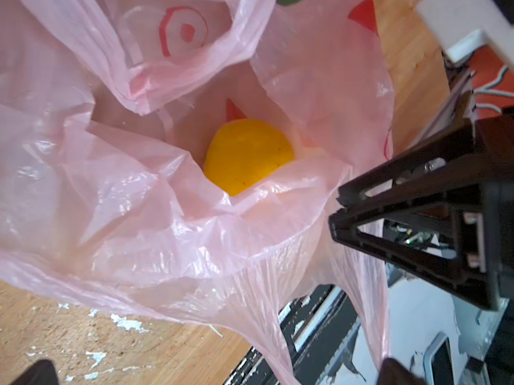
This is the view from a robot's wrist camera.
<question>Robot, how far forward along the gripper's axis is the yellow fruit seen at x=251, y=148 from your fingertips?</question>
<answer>17cm</answer>
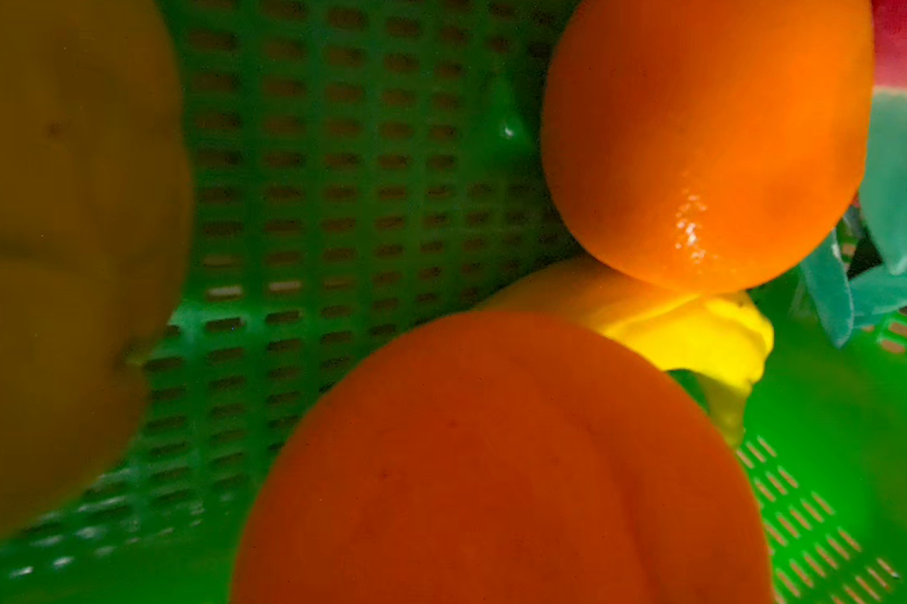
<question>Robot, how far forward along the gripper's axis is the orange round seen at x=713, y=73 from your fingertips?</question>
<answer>3cm</answer>
